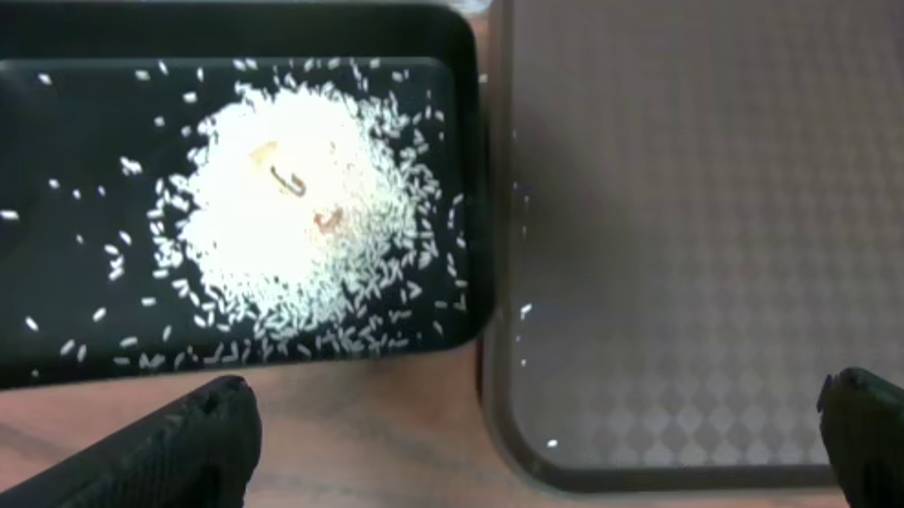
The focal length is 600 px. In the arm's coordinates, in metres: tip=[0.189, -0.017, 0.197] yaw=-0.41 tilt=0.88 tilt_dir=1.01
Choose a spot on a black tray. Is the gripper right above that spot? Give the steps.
Black tray: pixel (37, 131)
Going straight down, the gripper lands at: (458, 435)
Gap right in the image ≈ -0.224 m
Gap up in the image ≈ 0.142 m
Image right, in the arm's axes = (cos(yaw), sin(yaw)) = (cos(-0.41), sin(-0.41)) = (0.917, -0.399)
Image up, in the arm's axes = (-sin(yaw), cos(yaw)) = (0.399, 0.917)
Move = gap right * image right + gap up * image up = -0.224 * (0.917, -0.399) + 0.142 * (0.399, 0.917) = (-0.149, 0.220) m
Target = tip + move = (0.189, -0.017) + (-0.149, 0.220) = (0.040, 0.203) m
Length of the move = sqrt((-0.149)^2 + 0.220^2) = 0.266 m
Lined up (within 0.02 m)? 0.266 >= 0.02, so no
